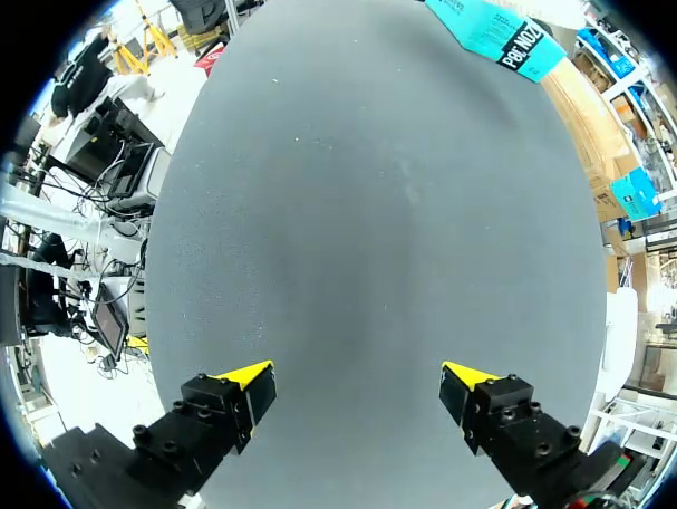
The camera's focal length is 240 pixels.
How far is the spot at pixel (338, 230) located from the spot at pixel (272, 221), in cm? Answer in JSON. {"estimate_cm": 5.9}
Is the spot at pixel (191, 229) out past 30 cm from the camera? Answer in JSON. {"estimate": false}
So how far is the spot at pixel (370, 386) from the spot at pixel (202, 135), in cm? Answer in JSON. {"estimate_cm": 32.4}
What's the camera depth reading for the spot at pixel (287, 410), in cm? Answer in JSON. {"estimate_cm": 17.4}
Compare the spot at pixel (520, 248) with the spot at pixel (370, 386): which one is closer to the camera? Answer in JSON. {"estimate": "spot at pixel (370, 386)"}
What's the distance between the spot at pixel (287, 410) and the spot at pixel (191, 229), in cm? Answer in JSON. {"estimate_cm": 19.5}
How much distance separates the camera from the spot at pixel (272, 221), in cm? Answer in JSON. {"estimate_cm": 20.3}
Can you tell how far the spot at pixel (202, 135) is from the camera, in cm? Answer in JSON. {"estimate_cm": 22.0}
